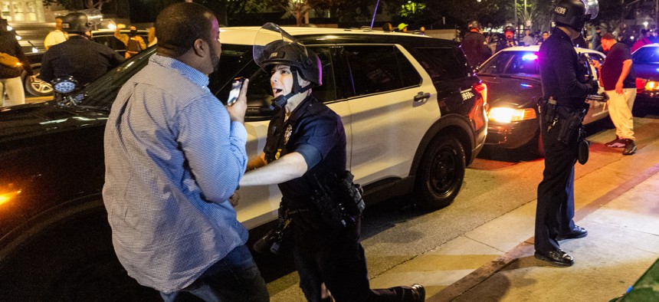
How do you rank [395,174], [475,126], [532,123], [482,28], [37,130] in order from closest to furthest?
[37,130], [395,174], [475,126], [532,123], [482,28]

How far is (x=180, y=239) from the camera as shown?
1.86 m

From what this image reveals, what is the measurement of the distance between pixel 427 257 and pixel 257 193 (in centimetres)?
164

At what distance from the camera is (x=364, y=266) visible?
2.79 meters

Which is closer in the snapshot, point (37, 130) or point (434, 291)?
point (37, 130)

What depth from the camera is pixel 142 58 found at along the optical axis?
172 inches

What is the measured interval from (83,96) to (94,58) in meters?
2.16

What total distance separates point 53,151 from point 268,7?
75.3ft

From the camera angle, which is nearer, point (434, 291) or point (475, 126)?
point (434, 291)

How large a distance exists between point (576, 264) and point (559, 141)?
0.93 m

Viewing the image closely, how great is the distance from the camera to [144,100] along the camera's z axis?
177 centimetres

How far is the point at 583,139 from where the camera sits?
4.09 m

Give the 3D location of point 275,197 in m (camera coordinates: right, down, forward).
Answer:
(-0.37, 0.32, 3.82)

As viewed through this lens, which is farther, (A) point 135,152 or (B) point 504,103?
(B) point 504,103

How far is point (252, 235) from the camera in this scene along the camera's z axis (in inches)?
147

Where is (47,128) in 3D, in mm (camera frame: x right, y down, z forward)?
(-1578, -127, 3096)

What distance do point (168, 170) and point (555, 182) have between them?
3.17 m

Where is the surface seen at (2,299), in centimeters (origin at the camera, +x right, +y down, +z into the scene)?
(-147, 67, 248)

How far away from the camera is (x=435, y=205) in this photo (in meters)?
5.57

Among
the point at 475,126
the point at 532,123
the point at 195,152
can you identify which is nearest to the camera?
the point at 195,152

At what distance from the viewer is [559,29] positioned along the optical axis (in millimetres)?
4043

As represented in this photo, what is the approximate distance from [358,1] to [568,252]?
23534 millimetres

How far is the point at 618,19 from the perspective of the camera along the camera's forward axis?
52594 mm
